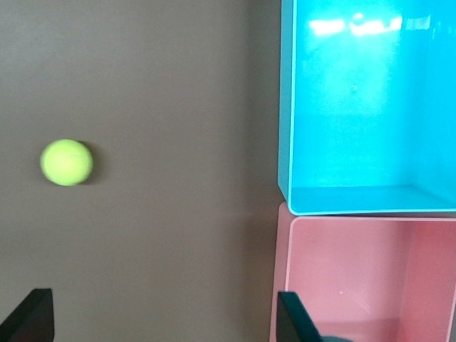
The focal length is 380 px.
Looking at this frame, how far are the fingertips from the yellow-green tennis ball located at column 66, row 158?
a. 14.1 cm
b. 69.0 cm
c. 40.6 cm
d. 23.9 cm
c
